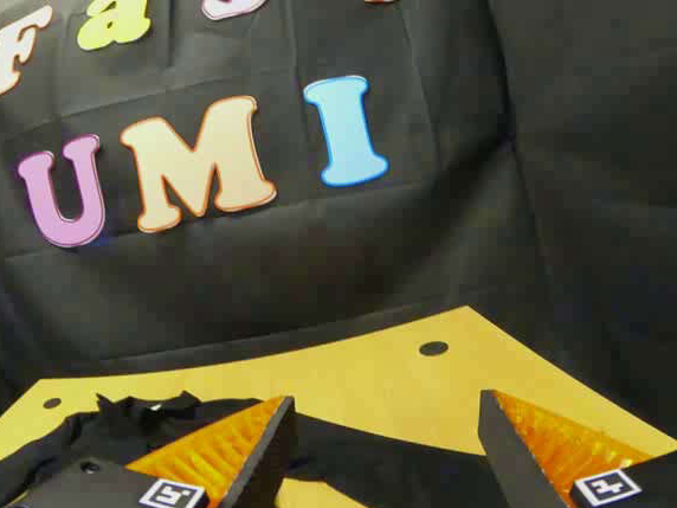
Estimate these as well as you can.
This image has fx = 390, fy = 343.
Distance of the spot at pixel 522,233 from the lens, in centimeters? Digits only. 96.6
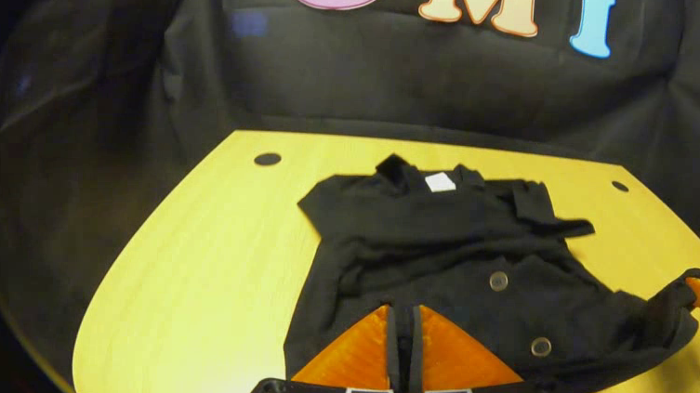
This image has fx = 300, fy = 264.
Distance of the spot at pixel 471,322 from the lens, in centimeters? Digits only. 22.8
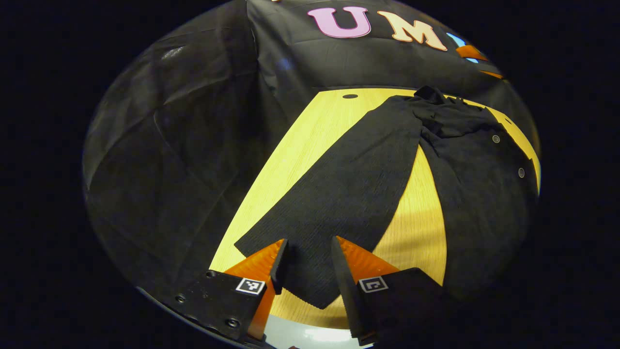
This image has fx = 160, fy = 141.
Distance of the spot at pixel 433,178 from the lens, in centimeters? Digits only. 15.2
